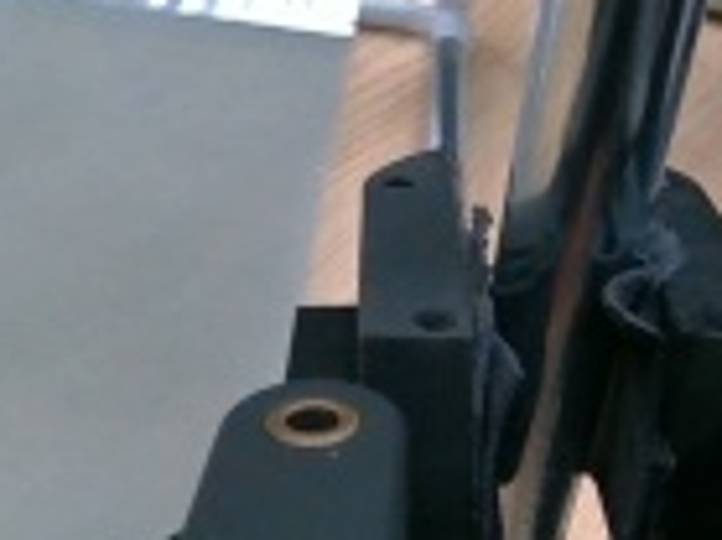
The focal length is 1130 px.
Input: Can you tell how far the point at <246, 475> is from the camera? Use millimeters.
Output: 69
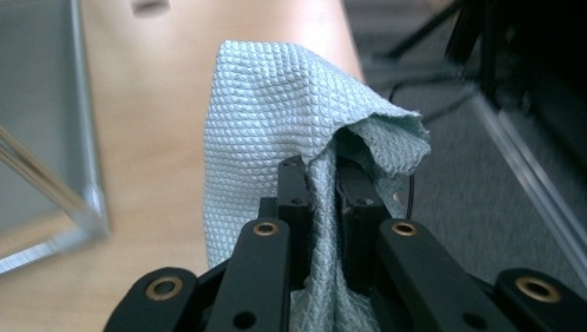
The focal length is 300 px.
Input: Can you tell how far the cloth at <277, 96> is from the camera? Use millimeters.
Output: 97
